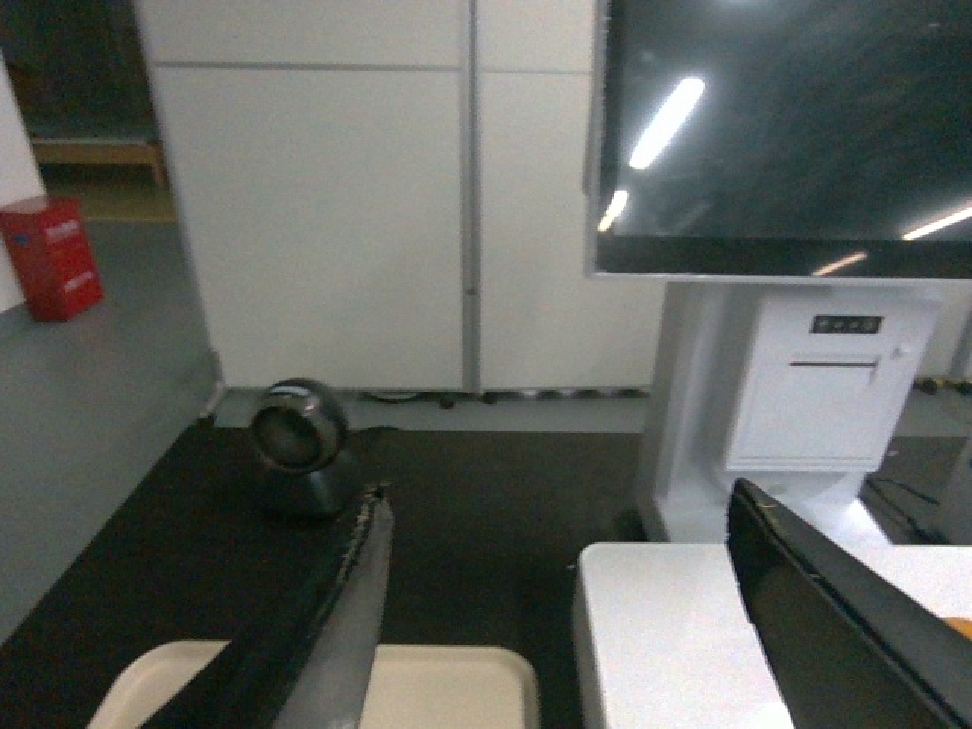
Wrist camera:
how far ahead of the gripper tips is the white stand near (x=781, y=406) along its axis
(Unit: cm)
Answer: Roughly 29.7 cm.
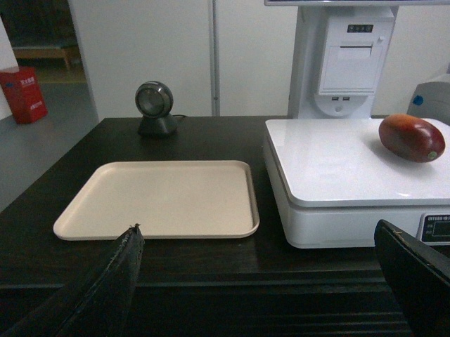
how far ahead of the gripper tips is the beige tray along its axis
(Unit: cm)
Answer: Roughly 31.8 cm.
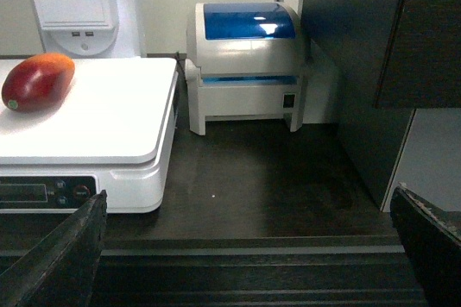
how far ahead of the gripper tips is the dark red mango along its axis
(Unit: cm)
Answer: Roughly 27.8 cm.
